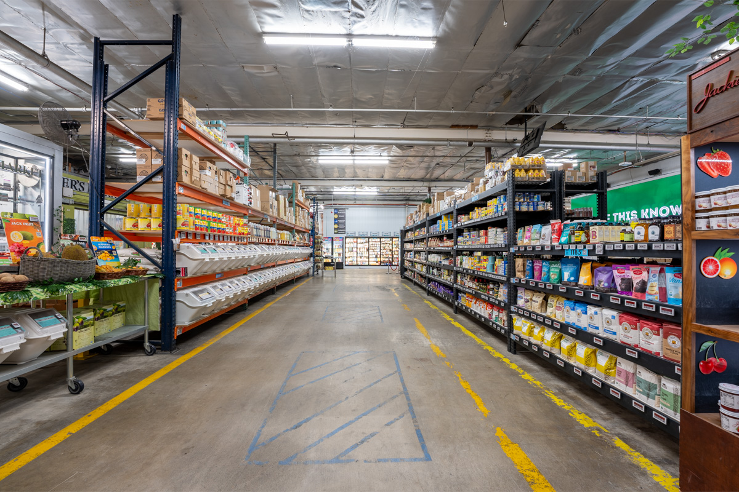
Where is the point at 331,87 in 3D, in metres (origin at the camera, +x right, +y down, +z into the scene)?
(-0.92, -3.84, 7.29)

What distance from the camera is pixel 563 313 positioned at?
305 cm

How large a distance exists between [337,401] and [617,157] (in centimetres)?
1568

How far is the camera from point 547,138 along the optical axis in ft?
31.9

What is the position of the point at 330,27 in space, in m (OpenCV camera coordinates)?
(-0.69, -3.85, 5.29)

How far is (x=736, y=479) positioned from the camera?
1.37 m

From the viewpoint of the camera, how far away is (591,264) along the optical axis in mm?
2787

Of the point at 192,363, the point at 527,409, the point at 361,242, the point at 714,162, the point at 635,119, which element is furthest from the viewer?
the point at 361,242

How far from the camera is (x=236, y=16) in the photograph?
500cm

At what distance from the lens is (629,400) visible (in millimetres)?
2258

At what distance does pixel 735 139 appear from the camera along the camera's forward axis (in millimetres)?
1635

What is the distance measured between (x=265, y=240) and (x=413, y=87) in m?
5.46

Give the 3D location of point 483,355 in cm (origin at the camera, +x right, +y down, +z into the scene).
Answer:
(150, 145, 398)

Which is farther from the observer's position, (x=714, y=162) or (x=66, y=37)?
(x=66, y=37)

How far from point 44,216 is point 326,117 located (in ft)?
23.0

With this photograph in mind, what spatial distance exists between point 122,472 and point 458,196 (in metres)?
6.54

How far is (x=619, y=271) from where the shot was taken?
8.02 ft

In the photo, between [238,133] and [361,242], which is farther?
[361,242]

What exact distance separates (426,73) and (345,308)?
5.63 meters

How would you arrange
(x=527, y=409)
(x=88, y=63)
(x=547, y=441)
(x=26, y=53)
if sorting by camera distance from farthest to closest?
(x=88, y=63), (x=26, y=53), (x=527, y=409), (x=547, y=441)

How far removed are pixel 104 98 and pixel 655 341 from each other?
6515 millimetres

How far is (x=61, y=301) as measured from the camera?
361 cm

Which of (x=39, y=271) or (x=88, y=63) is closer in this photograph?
(x=39, y=271)
